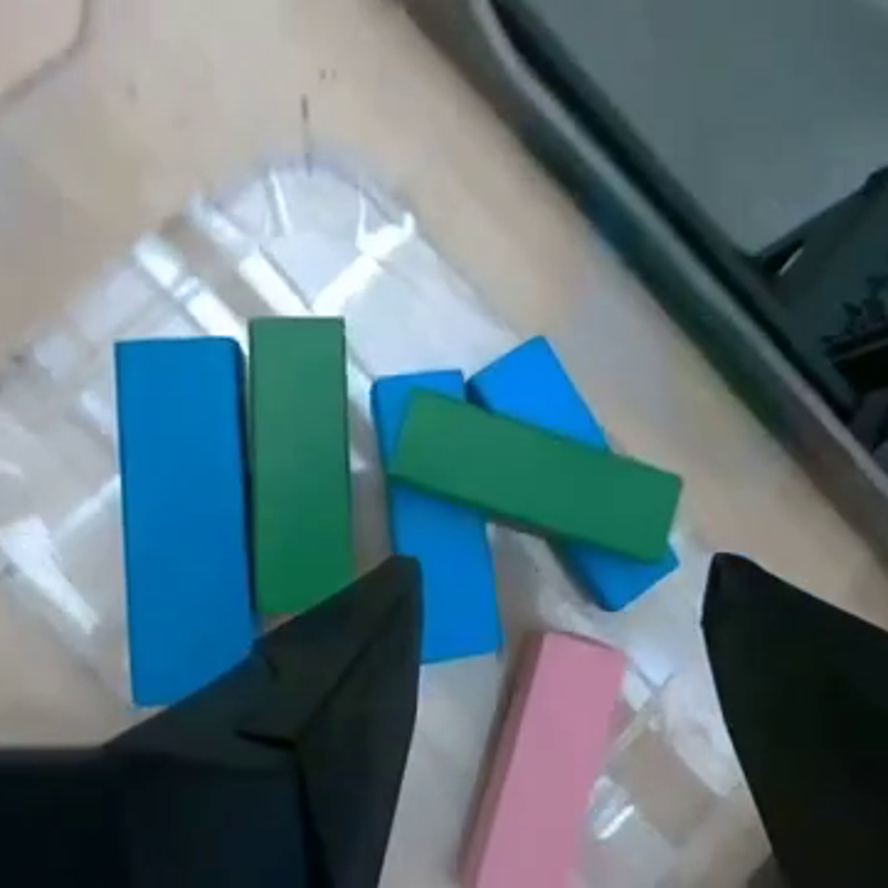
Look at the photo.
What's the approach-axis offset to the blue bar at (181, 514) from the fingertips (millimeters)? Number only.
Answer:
81
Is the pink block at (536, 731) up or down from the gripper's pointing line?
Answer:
down
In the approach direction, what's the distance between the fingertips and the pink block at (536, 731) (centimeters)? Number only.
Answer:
7.5
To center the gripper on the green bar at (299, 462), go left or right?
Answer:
left
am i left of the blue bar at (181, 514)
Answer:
No.
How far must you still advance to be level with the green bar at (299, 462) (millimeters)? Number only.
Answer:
91
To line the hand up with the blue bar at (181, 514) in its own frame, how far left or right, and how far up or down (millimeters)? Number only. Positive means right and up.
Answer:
[-90, -28]
